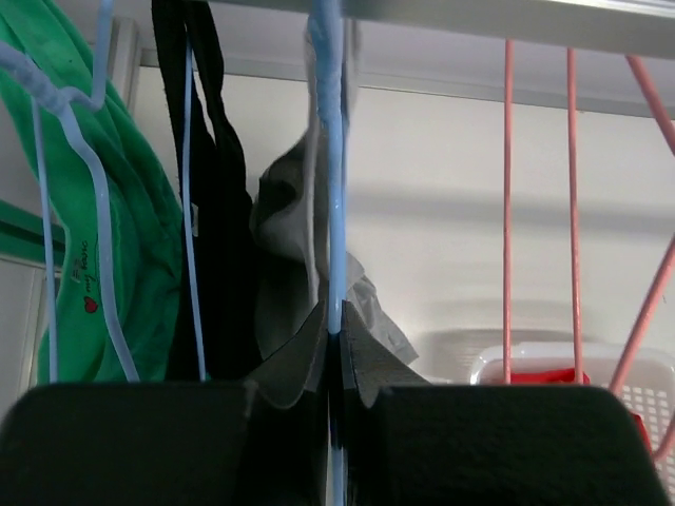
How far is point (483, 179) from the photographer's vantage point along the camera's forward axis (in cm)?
59.2

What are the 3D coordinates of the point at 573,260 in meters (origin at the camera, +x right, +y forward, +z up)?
(0.335, 0.590, -0.002)

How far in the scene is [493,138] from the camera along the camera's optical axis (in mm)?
605

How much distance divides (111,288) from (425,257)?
1.269 ft

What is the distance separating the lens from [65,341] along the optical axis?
0.883 ft

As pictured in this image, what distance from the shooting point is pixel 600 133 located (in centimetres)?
63.6

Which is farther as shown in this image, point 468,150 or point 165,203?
point 468,150

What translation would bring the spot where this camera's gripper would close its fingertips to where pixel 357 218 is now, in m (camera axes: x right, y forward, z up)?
(0.024, 0.406, 0.072)

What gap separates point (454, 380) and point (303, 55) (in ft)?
1.57

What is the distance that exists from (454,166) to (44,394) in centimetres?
60.3

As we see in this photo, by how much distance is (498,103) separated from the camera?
0.62m

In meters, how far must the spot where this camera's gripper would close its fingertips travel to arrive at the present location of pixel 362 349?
0.06

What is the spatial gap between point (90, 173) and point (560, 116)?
638mm

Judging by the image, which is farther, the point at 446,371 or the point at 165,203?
the point at 446,371

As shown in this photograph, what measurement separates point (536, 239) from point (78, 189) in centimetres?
55.5

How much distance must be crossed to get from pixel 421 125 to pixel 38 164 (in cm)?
47.4

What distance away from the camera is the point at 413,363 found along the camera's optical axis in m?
0.54

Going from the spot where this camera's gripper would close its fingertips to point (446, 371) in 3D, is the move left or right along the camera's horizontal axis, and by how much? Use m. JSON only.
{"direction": "right", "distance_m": 0.141}

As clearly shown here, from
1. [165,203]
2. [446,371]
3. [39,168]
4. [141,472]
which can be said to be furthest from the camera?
[446,371]

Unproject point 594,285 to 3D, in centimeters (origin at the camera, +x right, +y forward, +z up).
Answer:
(36.7, 59.2, -3.7)

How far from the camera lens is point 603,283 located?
1.952 ft

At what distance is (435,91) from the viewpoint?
606 mm

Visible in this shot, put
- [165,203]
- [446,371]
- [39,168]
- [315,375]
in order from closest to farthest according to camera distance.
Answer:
[315,375], [39,168], [165,203], [446,371]

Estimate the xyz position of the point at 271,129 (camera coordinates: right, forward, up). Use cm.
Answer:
(-9.3, 55.9, 17.6)

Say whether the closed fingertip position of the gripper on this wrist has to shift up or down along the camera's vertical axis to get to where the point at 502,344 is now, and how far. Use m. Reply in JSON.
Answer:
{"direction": "down", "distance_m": 0.097}

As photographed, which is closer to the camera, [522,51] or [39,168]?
[39,168]

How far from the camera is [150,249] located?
0.40 metres
